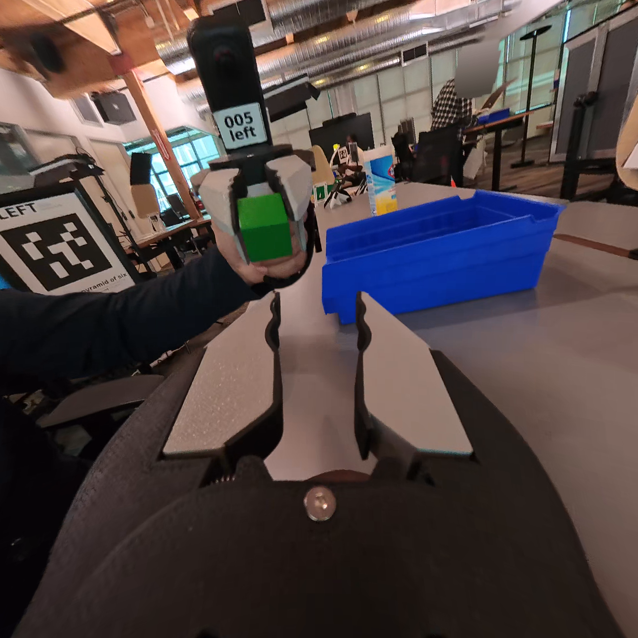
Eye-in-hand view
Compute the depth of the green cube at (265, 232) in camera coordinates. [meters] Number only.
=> 0.138
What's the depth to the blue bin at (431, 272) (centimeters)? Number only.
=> 34.5
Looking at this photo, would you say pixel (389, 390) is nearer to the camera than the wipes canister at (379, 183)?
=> yep
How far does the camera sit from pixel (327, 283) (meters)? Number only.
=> 0.355
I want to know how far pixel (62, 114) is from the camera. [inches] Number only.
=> 151.3
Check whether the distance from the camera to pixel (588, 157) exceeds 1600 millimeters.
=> nope
